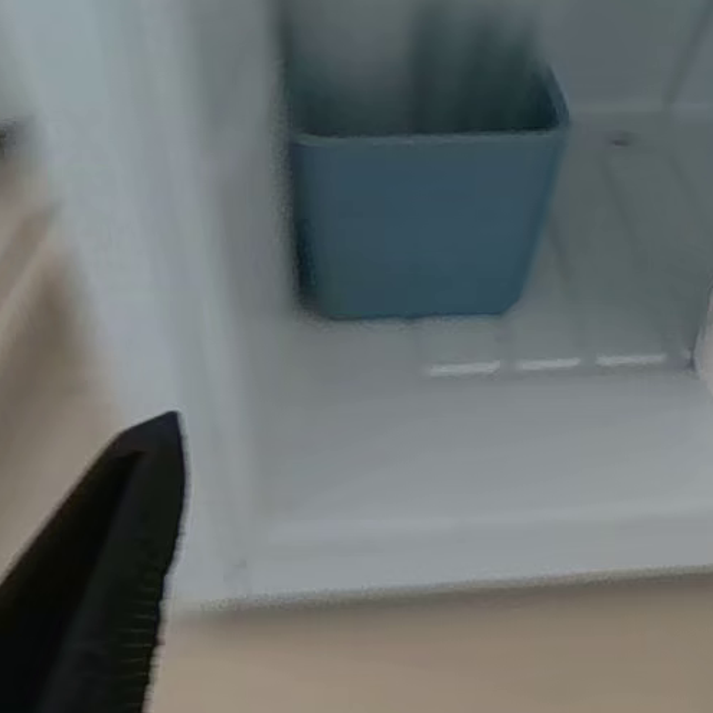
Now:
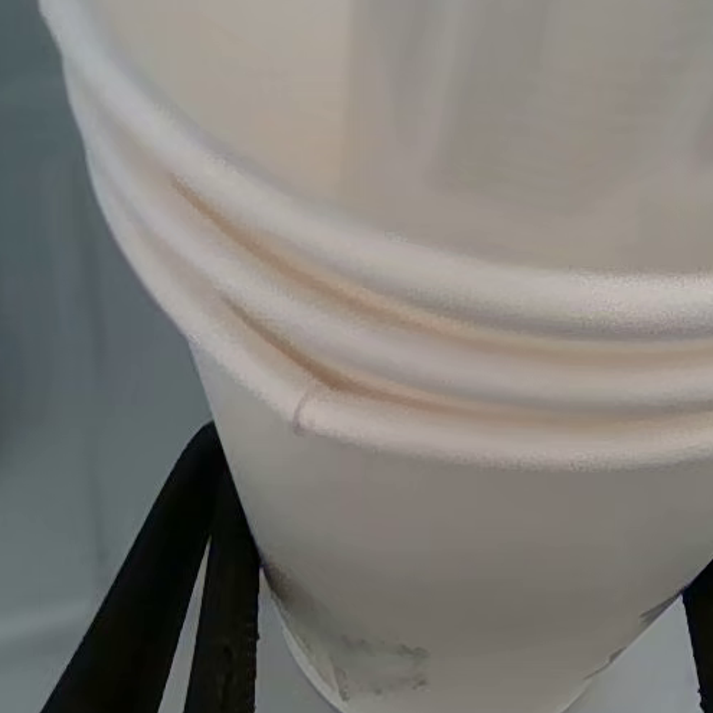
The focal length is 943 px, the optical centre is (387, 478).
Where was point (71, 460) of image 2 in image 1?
[557, 287]
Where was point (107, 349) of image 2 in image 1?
[568, 241]
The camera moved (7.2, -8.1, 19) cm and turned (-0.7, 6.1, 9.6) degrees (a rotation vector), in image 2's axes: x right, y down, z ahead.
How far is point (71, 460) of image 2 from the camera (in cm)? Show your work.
Match in image 1: (557, 287)
Lens distortion: small
Corrected for the turn = (557, 287) rotated by (0.7, -6.1, -9.6) degrees = (421, 260)
Disparity in x = 421 - 71 = 350 px
Pixels from centre = 421 - 387 = 34 px
Depth = (focal length · move right - pixels from centre · move ahead) / disparity = (943 · 7.2 - 34 · 19) / 350 = (6789.6 - 646) / 350 = 6143.6 / 350 = 17.6 cm
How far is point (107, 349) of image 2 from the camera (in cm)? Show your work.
Match in image 1: (568, 241)
Lens distortion: small
Corrected for the turn = (568, 241) rotated by (0.7, -6.1, -9.6) degrees = (424, 213)
Disparity in x = 424 - 107 = 317 px
Pixels from centre = 424 - 387 = 37 px
Depth = (focal length · move right - pixels from centre · move ahead) / disparity = (943 · 7.2 - 37 · 19) / 317 = (6789.6 - 703) / 317 = 6086.6 / 317 = 19.2 cm
